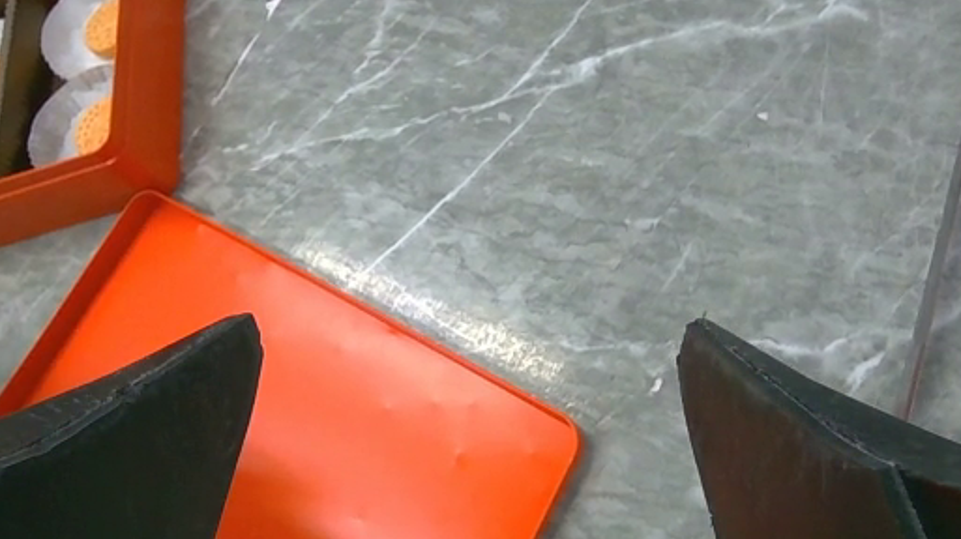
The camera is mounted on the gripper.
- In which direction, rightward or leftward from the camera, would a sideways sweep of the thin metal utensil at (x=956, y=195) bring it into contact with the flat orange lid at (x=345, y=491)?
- leftward
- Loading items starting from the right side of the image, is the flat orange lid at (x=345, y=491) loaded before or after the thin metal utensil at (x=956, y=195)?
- after
